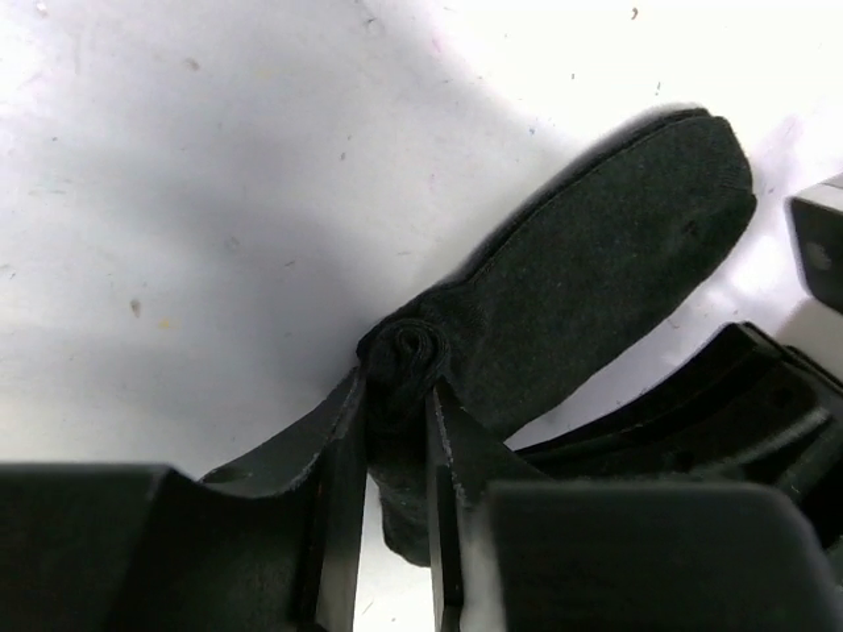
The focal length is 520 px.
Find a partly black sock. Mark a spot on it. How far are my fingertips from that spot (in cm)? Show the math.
Where the fingertips would meet: pixel (399, 380), depth: about 14.9 cm
Partly black sock: pixel (603, 253), depth: about 16.9 cm
Forward = object depth - fingertip depth = 16.9 - 14.9 = 2.0 cm
Right of the fingertips: about 6.7 cm
Down from the fingertips: about -3.9 cm
Distance = sqrt(forward^2 + right^2 + down^2) = sqrt(2.0^2 + 6.7^2 + (-3.9)^2) = 8.0 cm
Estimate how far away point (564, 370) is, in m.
0.189
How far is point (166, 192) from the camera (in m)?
0.101
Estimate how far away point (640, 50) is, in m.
0.141
